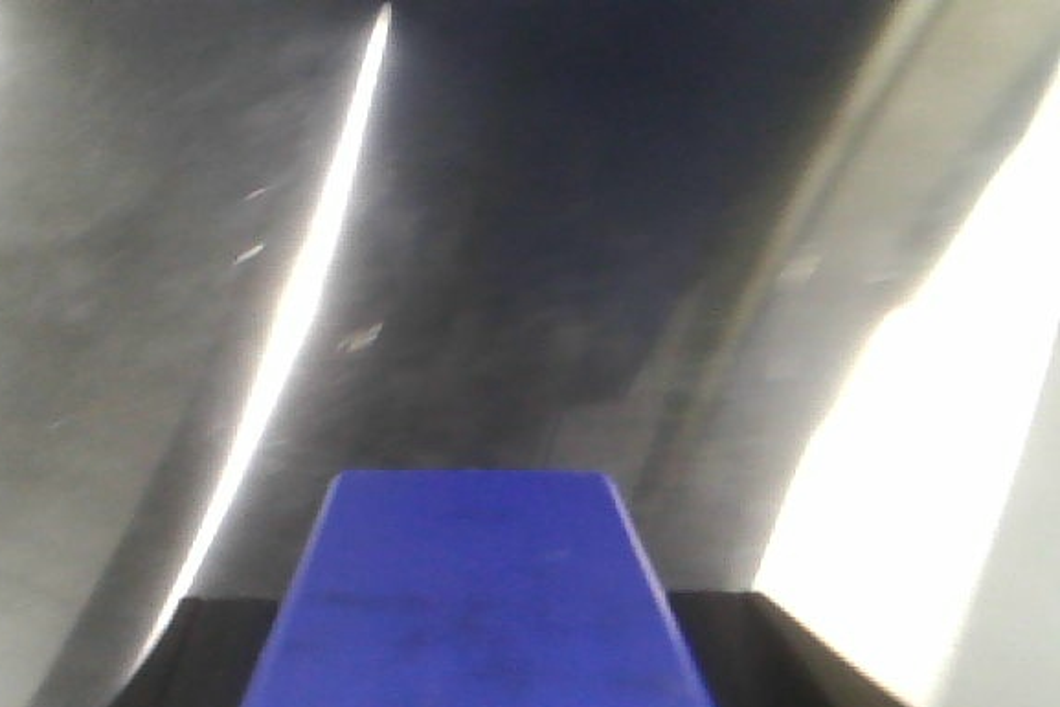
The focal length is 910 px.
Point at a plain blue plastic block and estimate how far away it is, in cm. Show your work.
Position in the image: (478, 706)
Endpoints: (254, 676), (697, 676)
Size in pixels = 697 - 254 = 443 px
True size ≈ 3.8 cm
Distance = focal length * true size / size in pixels = 910 * 3.8 / 443 = 7.8 cm
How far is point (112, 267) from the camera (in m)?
0.26
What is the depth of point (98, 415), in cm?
24.7
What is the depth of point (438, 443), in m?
0.25
